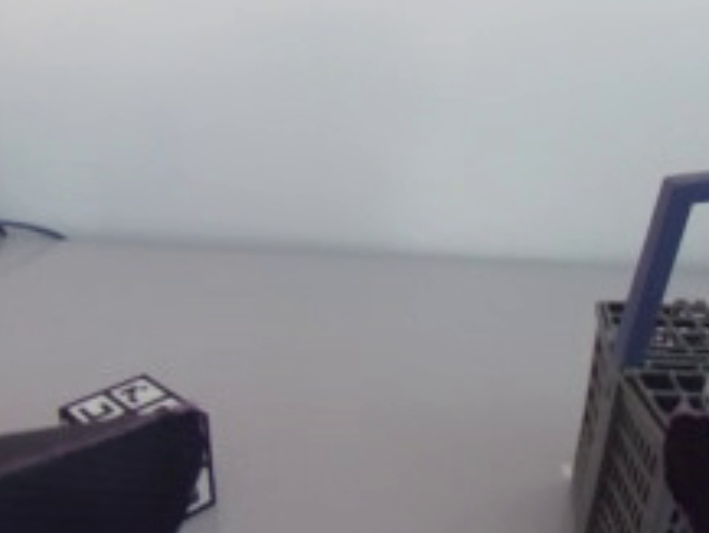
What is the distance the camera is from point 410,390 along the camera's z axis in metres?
0.530

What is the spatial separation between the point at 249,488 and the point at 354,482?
6.2 centimetres

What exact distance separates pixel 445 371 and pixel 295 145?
1.074 ft

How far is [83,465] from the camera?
76 millimetres

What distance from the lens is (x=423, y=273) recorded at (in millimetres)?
750

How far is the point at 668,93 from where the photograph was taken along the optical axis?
733 mm

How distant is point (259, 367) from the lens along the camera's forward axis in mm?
555

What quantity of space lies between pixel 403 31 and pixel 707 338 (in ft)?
1.601

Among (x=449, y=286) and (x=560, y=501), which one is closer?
(x=560, y=501)

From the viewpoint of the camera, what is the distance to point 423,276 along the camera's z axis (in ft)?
2.433

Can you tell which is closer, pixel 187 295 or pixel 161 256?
pixel 187 295

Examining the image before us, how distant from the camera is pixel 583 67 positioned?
2.392ft

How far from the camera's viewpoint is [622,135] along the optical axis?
75.2 cm

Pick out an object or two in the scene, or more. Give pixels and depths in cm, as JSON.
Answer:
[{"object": "basket", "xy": [648, 511], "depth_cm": 27.3}]

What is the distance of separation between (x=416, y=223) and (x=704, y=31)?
0.381m

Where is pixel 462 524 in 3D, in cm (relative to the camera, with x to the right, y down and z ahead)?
(5.7, 14.3, 39.0)

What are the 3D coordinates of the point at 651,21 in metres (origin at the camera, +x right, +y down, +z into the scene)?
(0.310, -0.259, 0.707)

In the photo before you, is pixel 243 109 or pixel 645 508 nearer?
pixel 645 508
